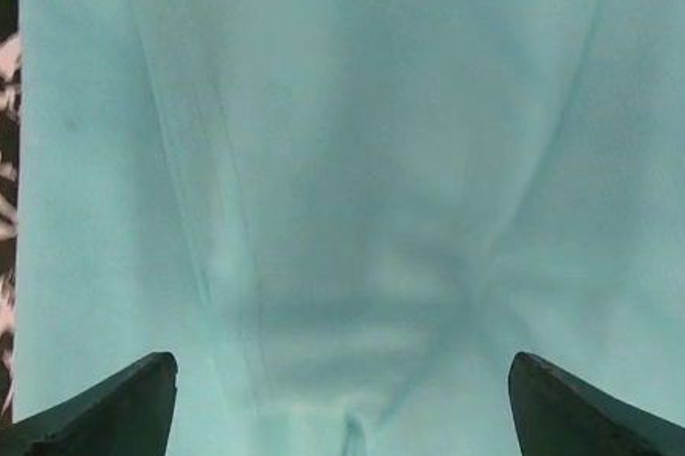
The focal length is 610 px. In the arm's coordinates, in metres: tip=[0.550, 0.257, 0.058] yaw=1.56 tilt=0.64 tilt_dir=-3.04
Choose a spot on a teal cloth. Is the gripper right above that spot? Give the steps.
Teal cloth: at (352, 155)
Going straight down, the gripper lands at: (353, 317)
Offset right in the picture ≈ 0.000 m
Offset up in the picture ≈ 0.049 m
Picture right, in the arm's axes = (cos(yaw), sin(yaw)) = (cos(1.56), sin(1.56)) = (0.011, 1.000)
Picture up, in the arm's axes = (-sin(yaw), cos(yaw)) = (-1.000, 0.011)
Move = offset right × picture right + offset up × picture up = 0.000 × (0.011, 1.000) + 0.049 × (-1.000, 0.011) = (-0.049, 0.001) m
Goal = tip + move = (0.550, 0.257) + (-0.049, 0.001) = (0.501, 0.258) m
Distance to move = √((-0.049)² + 0.001²) = 0.049 m
Lined up (within 0.02 m)? 0.049 ≥ 0.02, so no
